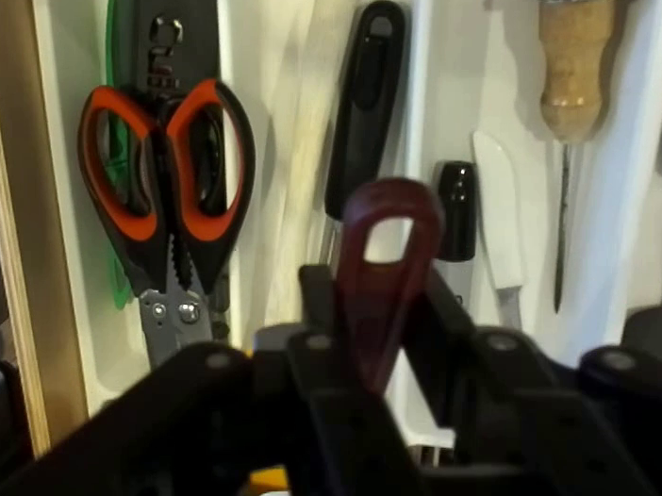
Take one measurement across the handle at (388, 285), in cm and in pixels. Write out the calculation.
Physical size ~ 2.0 cm
Endpoints: (336, 277), (424, 291)
Size in the image = sqrt((424 - 336)**2 + (291 - 277)**2) = 89 px
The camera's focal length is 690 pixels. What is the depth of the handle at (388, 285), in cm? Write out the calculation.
Depth = focal length * physical size / size in the image = 690 * 2.0 / 89 = 15.5 cm
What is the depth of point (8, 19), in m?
0.36
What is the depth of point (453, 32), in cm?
31.9
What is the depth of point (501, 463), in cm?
10.4
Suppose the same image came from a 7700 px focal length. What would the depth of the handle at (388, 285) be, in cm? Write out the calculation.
Depth = focal length * physical size / size in the image = 7700 * 2.0 / 89 = 173.0 cm
